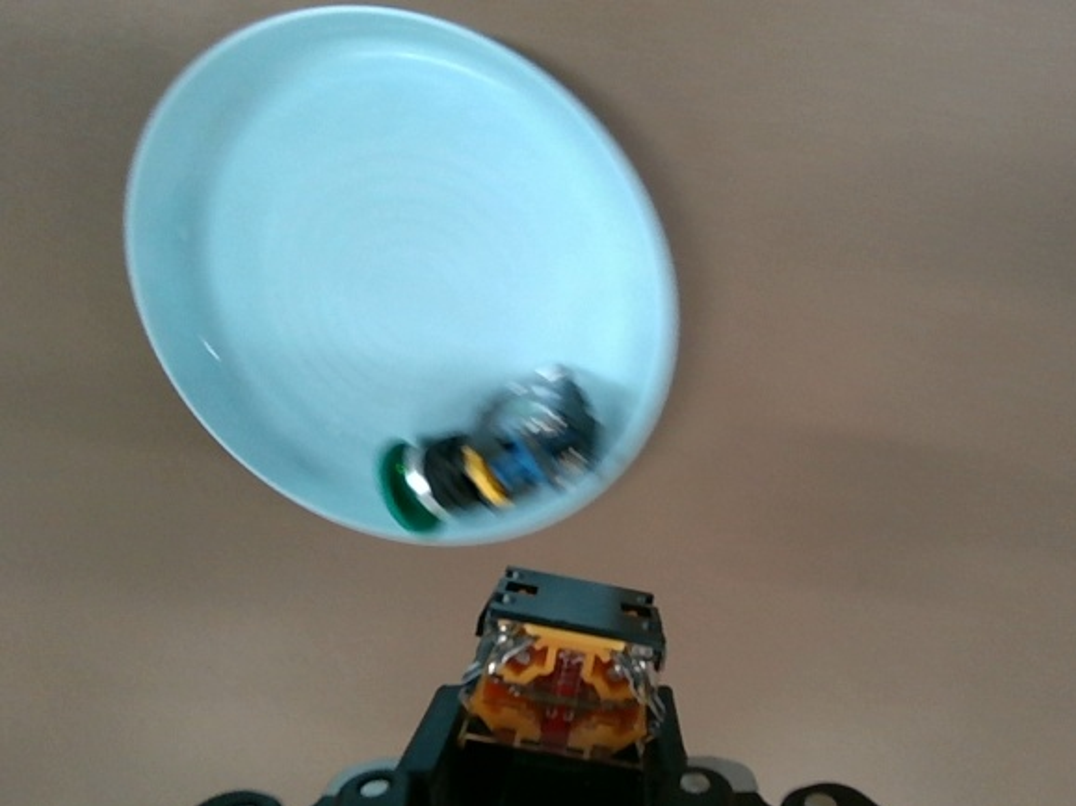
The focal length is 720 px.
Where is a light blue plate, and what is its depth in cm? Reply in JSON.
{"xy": [381, 221], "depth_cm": 24.4}
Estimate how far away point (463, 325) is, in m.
0.260
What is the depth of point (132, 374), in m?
0.284
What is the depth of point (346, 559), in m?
0.323
